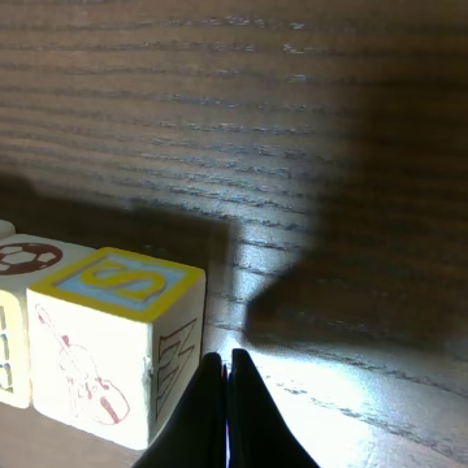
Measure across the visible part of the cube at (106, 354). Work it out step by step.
Actual size ≈ 4.0 cm
Opposite edges: (88, 430), (131, 252)
Size in pixels = √((131 − 88)² + (430 − 252)²) = 183 px
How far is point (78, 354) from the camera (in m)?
0.083
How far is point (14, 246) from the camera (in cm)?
10.9
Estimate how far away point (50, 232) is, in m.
0.118
